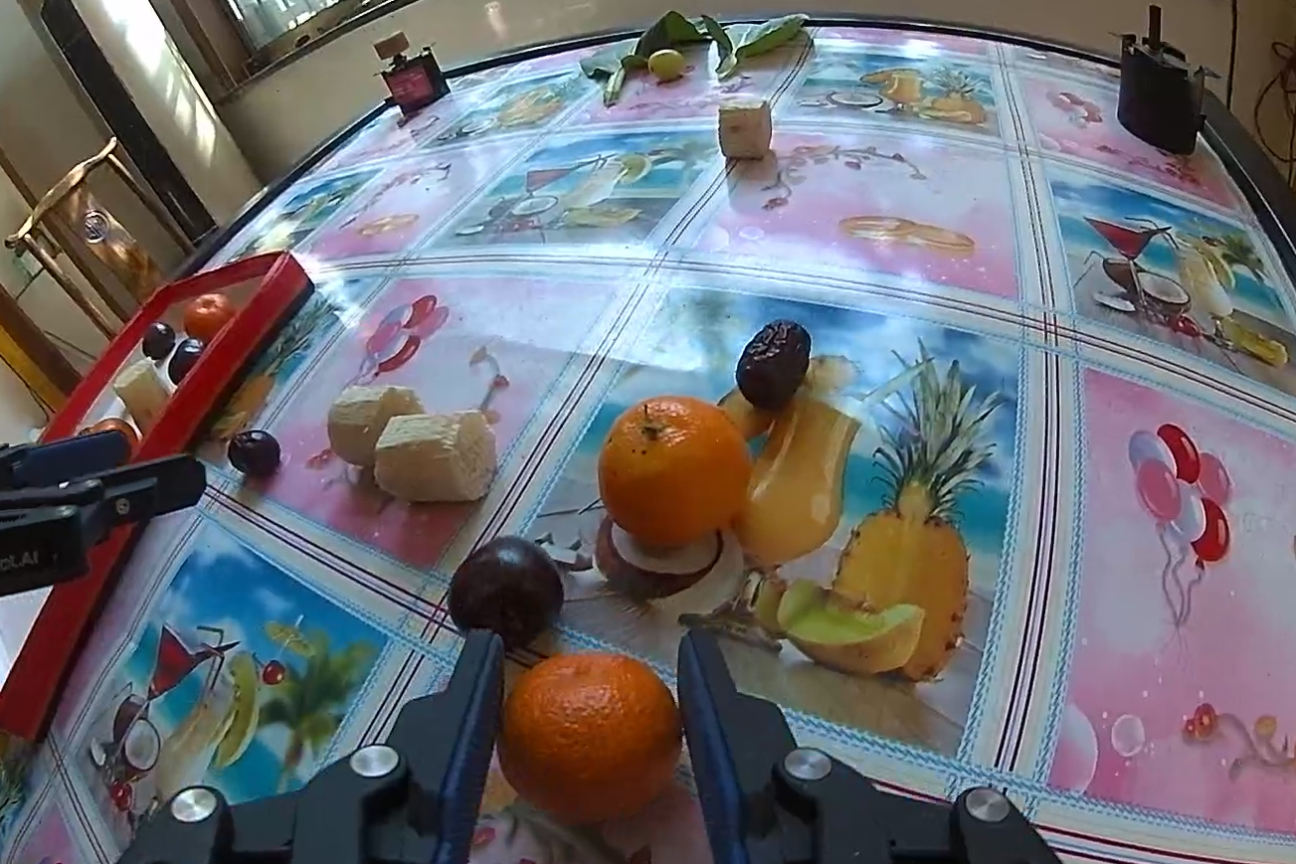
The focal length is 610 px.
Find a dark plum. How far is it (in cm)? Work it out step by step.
Position in the image: (507, 590)
Edges: (461, 565), (558, 622)
Size in pixels = √((558 - 461)² + (622 - 565)²) = 113 px
Physical size ≈ 2.7 cm
Distance = focal length × physical size / size in pixels = 610 × 2.7 / 113 = 14.6 cm
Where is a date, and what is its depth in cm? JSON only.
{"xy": [774, 364], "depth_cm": 15.4}
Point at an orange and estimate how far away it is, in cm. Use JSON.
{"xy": [590, 742], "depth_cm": 9.4}
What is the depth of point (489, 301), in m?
0.239
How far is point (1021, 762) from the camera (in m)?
0.094
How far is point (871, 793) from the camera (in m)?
0.067
